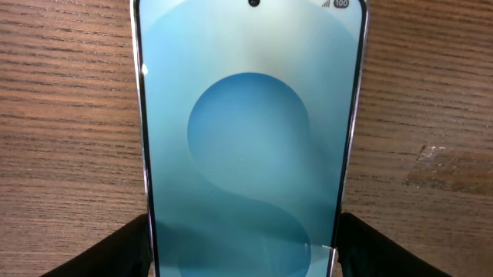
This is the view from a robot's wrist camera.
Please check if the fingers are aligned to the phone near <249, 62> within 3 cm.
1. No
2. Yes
1
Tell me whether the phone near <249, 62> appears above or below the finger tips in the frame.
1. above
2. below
1
